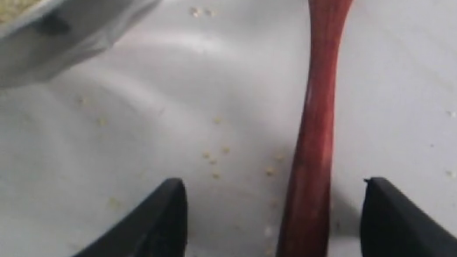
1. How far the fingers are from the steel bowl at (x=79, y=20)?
7 cm in a straight line.
